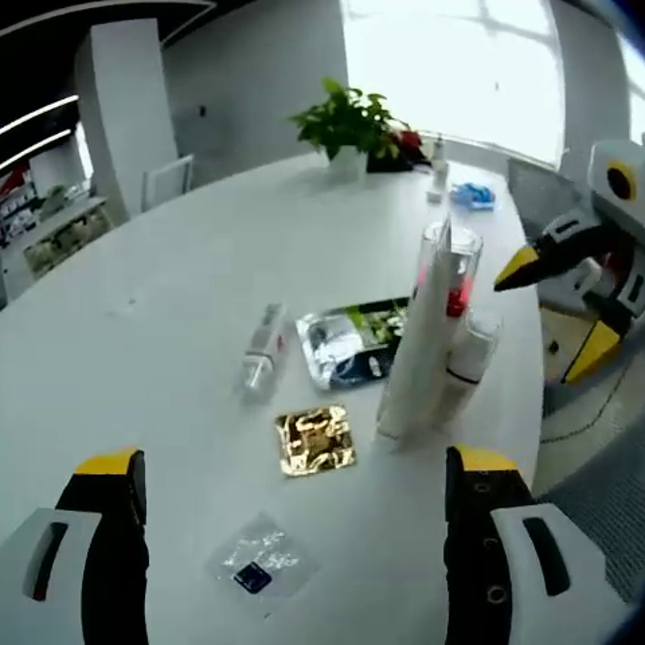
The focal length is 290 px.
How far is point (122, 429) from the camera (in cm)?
25.6
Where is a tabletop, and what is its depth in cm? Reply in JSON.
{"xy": [137, 323], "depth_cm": 39.0}
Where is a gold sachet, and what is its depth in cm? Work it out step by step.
Position in the image: (315, 440)
Endpoints: (279, 447), (351, 434)
Apparent size = √((351 - 279)² + (447 - 434)²) = 73 px
Physical size ≈ 6.3 cm
Depth = focal length · physical size / apparent size = 290 · 6.3 / 73 = 25.0 cm
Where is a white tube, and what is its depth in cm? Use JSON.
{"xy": [415, 352], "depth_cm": 12.6}
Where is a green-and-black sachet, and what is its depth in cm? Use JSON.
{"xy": [358, 339], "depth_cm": 31.1}
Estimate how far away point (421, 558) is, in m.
0.143
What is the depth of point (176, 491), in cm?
20.7
